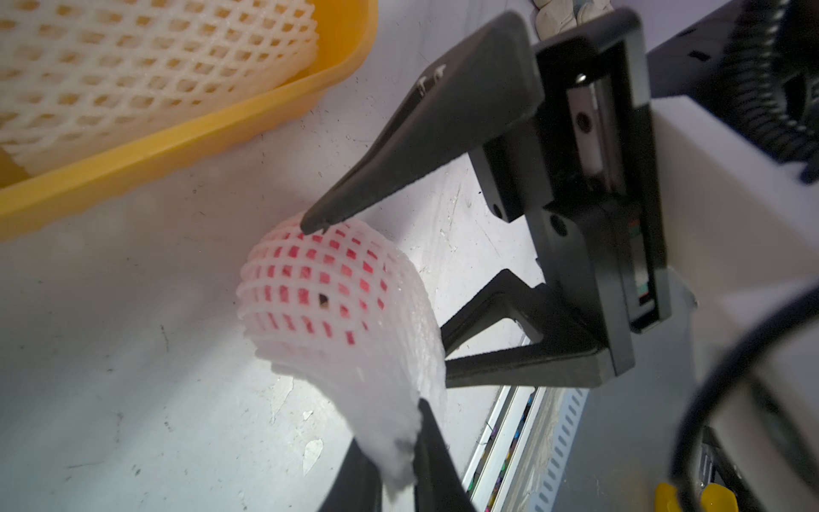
Input: how far sideways is the yellow tray @ (83, 180) from the tool tip
Answer in mm. Roughly is fine. Write numbers in words.
Output: left: ninety-seven millimetres
Input: In the camera on the hand, the yellow tray @ (83, 180) is how much up or down from the gripper center line, in mm? Roughly is fine. Write numbers in words.
Output: up: sixty-seven millimetres
Input: What is the projected distance from the fingertips to the yellow tray @ (83, 180) along the approach direction, in mm? Roughly is fine. Write numbers in words.
Output: twenty-five millimetres
